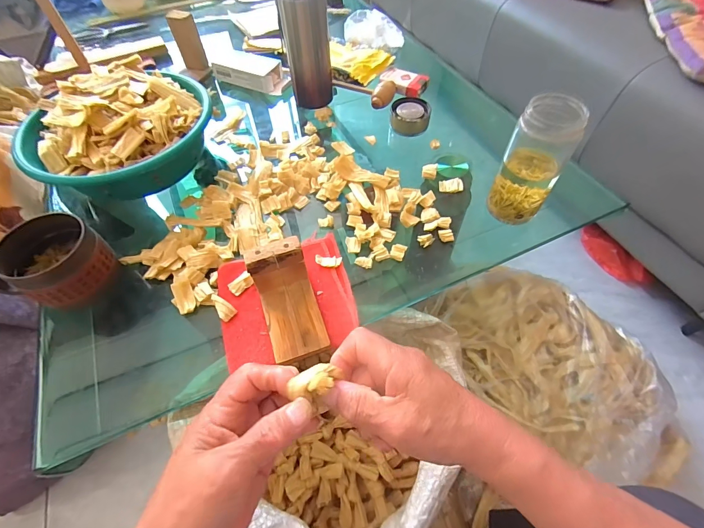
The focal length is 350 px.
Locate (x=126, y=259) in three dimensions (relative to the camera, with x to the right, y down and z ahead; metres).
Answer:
(-0.298, -0.005, 0.457)

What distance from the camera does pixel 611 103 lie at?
2.383 ft

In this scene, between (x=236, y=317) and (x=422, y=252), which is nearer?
(x=236, y=317)

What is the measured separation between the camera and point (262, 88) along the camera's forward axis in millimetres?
685

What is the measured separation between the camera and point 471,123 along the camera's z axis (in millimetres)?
1133

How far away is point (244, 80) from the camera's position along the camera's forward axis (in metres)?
0.696

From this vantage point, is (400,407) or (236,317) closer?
(400,407)

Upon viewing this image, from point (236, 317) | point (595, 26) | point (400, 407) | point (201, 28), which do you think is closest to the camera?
point (400, 407)

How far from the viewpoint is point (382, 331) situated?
1.458ft

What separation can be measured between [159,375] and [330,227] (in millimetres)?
590

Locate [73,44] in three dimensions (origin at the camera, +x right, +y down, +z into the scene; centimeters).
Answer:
(-57.4, -45.2, 71.5)

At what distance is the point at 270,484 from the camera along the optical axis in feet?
1.436

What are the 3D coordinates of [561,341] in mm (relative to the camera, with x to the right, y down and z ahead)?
(426, 158, 706)

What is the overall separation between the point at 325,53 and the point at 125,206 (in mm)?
580

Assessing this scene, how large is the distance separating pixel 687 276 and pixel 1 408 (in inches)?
50.61

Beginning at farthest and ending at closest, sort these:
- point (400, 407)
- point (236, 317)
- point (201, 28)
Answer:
point (201, 28), point (236, 317), point (400, 407)

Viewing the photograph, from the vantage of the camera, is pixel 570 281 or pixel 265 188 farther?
pixel 570 281

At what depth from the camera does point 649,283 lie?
2.872ft

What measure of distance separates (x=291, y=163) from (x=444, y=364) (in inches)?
14.65

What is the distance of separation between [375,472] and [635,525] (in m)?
0.294

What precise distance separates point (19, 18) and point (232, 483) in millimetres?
1895

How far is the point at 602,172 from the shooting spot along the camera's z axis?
2.630ft

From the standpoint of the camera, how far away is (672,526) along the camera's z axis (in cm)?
21.2
